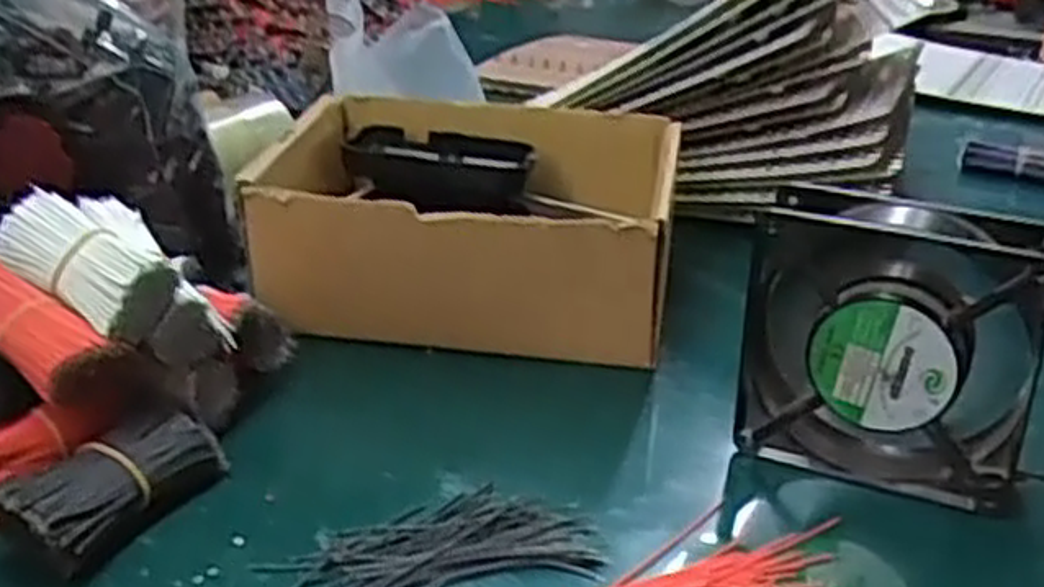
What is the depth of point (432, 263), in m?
0.608
